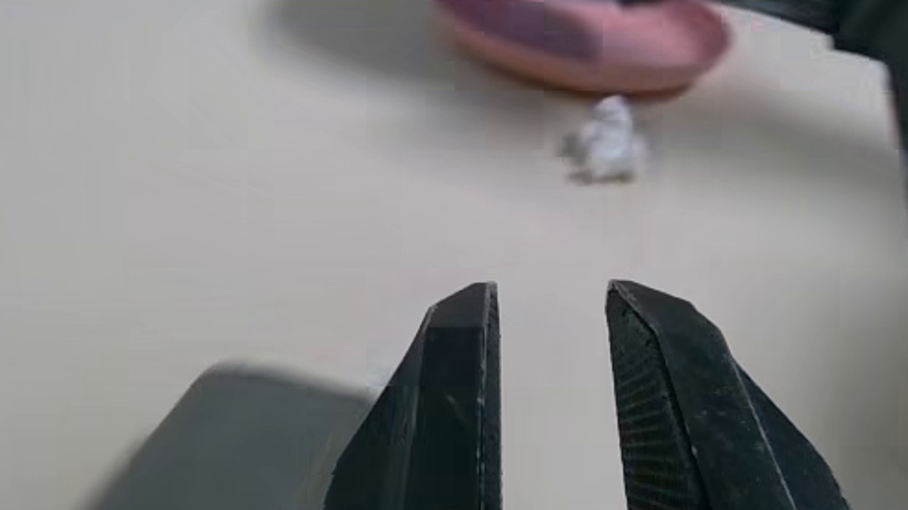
(1) Not the length, the width: how wide is the white scrap? Answer in a sentence.
Solution: Side to side, the width of the white scrap is about 31 millimeters.
